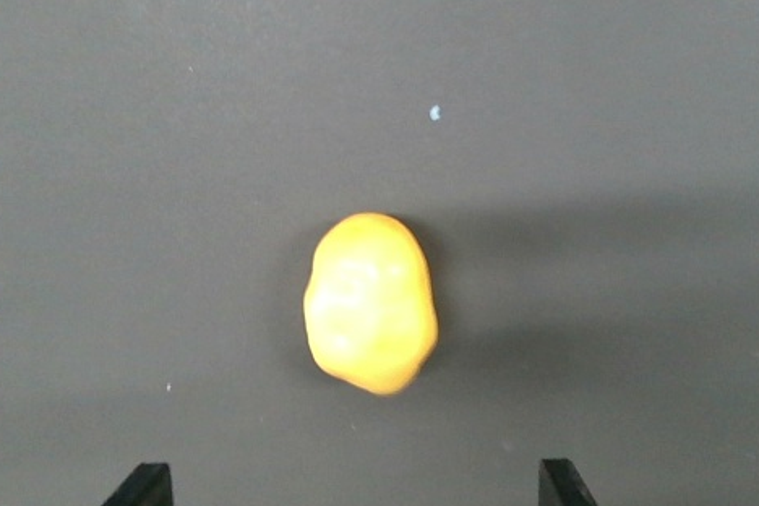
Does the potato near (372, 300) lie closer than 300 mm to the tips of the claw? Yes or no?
yes
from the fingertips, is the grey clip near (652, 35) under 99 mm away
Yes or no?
grey clip not found
